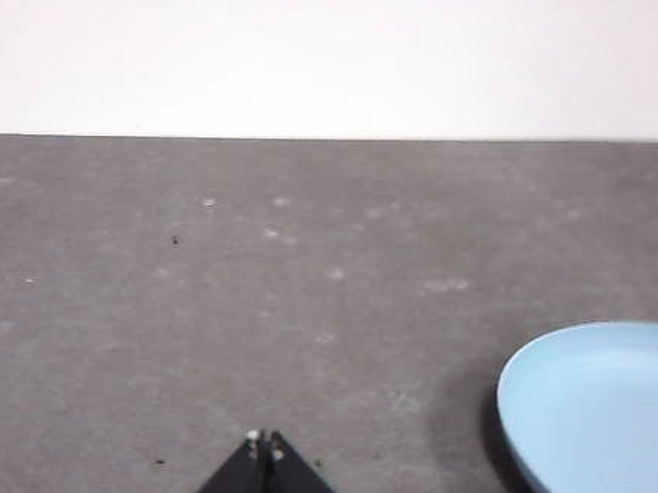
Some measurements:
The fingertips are 4.9 inches off the table.
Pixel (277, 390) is 0.0 inches above the table.
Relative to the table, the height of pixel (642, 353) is 0.6 inches.
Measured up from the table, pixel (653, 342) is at 0.8 inches.
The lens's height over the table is 8.5 inches.
